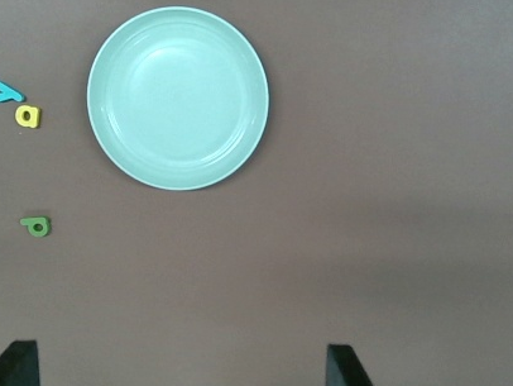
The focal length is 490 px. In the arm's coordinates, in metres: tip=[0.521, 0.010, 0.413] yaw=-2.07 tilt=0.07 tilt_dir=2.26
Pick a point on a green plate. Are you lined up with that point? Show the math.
Green plate: at (180, 99)
Spot straight below the gripper: (215, 164)
Gap right in the image ≈ -0.040 m
Gap up in the image ≈ 0.075 m
Image right, in the arm's axes = (cos(yaw), sin(yaw)) = (cos(-2.07), sin(-2.07)) = (-0.479, -0.878)
Image up, in the arm's axes = (-sin(yaw), cos(yaw)) = (0.878, -0.479)
Move = gap right * image right + gap up * image up = -0.040 * (-0.479, -0.878) + 0.075 * (0.878, -0.479) = (0.085, -0.001) m
Target = tip + move = (0.521, 0.010) + (0.085, -0.001) = (0.606, 0.009) m
Distance to move = sqrt(0.085^2 + (-0.001)^2) = 0.085 m
Lined up (within 0.02 m)? 0.085 >= 0.02, so no
